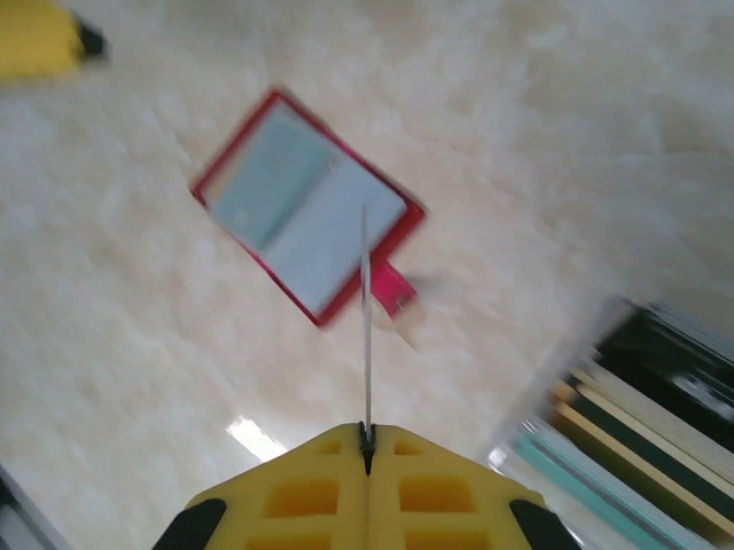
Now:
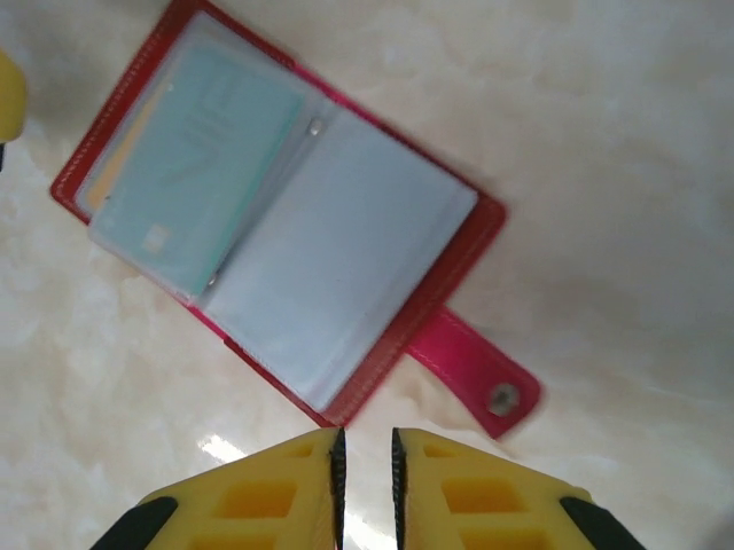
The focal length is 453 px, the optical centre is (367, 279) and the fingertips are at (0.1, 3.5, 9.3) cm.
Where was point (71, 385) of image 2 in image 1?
[184, 296]
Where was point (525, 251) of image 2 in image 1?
[434, 236]
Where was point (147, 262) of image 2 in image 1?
[234, 229]
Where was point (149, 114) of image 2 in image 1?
[246, 152]
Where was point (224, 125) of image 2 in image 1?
[285, 161]
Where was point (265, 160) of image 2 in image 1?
[304, 181]
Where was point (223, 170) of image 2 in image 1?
[281, 184]
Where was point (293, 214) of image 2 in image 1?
[314, 210]
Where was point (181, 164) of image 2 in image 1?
[260, 179]
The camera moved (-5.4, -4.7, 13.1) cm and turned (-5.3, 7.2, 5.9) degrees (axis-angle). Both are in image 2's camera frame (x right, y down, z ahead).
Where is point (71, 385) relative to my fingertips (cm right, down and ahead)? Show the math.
Match in image 1: (184, 296)
Lens distortion: small
Corrected for the turn = (184, 296) rotated by (5.3, -7.2, -5.9) degrees = (115, 277)
Disparity in y = 277 - 385 = -108 px
Pixels from centre = 277 - 279 = -2 px
Depth = (focal length * move down - pixels from centre * move ahead) / disparity = (453 * (-4.7) - (-2) * 13.1) / (-108) = (-2129.1 - (-26.2)) / (-108) = -2102.9 / (-108) = 19.5 cm
Right of the camera = (x - centre x) * depth / focal length = (71 - 367) * 19.5 / 453 = -12.7 cm
Down from the camera = (y - centre y) * depth / focal length = (385 - 279) * 19.5 / 453 = 4.6 cm
Offset = (right, down, depth) - fingertips = (-12.7, 4.6, 19.5) - (0.1, 3.5, 9.3) = (-12.8, 1.1, 10.2) cm
Between the fingers? no
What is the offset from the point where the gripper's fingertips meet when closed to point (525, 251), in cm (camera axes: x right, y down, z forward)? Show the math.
Match in image 1: (434, 236)
Lens distortion: small
Corrected for the turn = (434, 236) rotated by (5.3, -7.2, -5.9) degrees = (370, 190)
Disparity in x = 370 - 525 = -155 px
Pixels from centre = 370 - 367 = 3 px
Depth = (focal length * move right - pixels from centre * move ahead) / disparity = (453 * (-5.4) - 3 * 13.1) / (-155) = (-2446.2 - 39.3) / (-155) = -2485.5 / (-155) = 16.0 cm
Right of the camera = (x - centre x) * depth / focal length = (525 - 367) * 16.0 / 453 = 5.6 cm
Down from the camera = (y - centre y) * depth / focal length = (251 - 279) * 16.0 / 453 = -1.0 cm
Offset = (right, down, depth) - fingertips = (5.6, -1.0, 16.0) - (0.1, 3.5, 9.3) = (5.5, -4.5, 6.7) cm
Between the fingers? no
